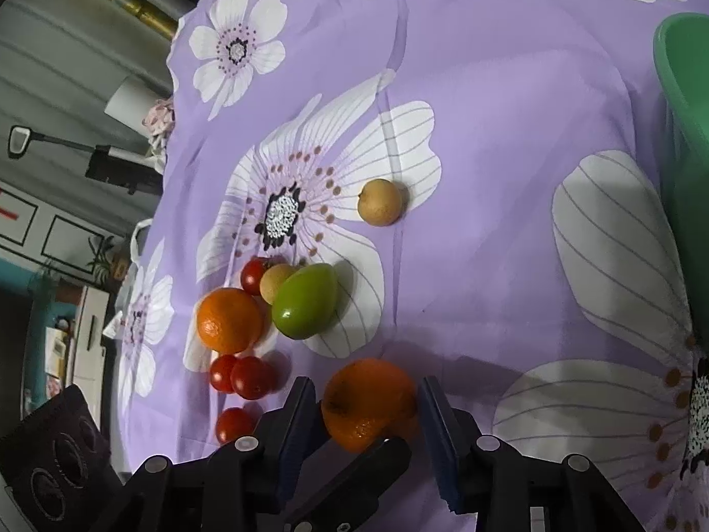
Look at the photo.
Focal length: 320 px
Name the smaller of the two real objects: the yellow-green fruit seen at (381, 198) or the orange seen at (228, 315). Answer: The yellow-green fruit.
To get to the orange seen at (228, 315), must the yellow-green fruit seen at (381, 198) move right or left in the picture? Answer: Left.
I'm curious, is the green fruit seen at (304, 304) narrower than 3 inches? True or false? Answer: True.
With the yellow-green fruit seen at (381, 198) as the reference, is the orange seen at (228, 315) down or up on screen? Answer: Down.
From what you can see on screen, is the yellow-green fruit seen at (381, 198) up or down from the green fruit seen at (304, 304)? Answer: Up.
